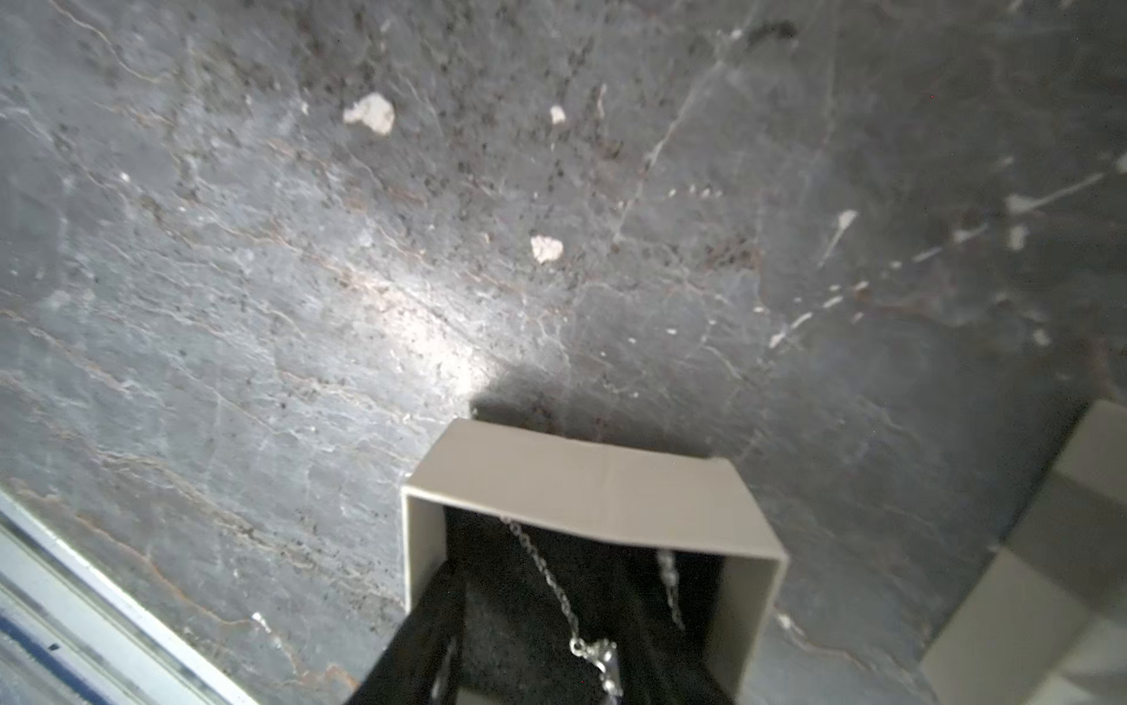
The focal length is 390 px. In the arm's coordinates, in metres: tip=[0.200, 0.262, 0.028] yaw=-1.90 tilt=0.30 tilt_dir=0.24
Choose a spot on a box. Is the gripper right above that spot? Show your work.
Box: pixel (999, 662)
Going straight down, the gripper lands at: (571, 530)
Gap right in the picture ~ 0.110 m
Gap up in the picture ~ -0.023 m
Picture right, in the arm's axes = (cos(yaw), sin(yaw)) = (cos(-1.90), sin(-1.90)) = (-0.323, -0.946)
Picture up, in the arm's axes = (-sin(yaw), cos(yaw)) = (0.946, -0.323)
Move = gap right * picture right + gap up * picture up = 0.110 * (-0.323, -0.946) + (-0.023) * (0.946, -0.323) = (-0.057, -0.097) m
Goal = tip + move = (0.200, 0.262) + (-0.057, -0.097) = (0.143, 0.165) m
Distance to move = sqrt((-0.057)**2 + (-0.097)**2) = 0.113 m
Lined up (within 0.02 m)? 0.113 >= 0.02, so no
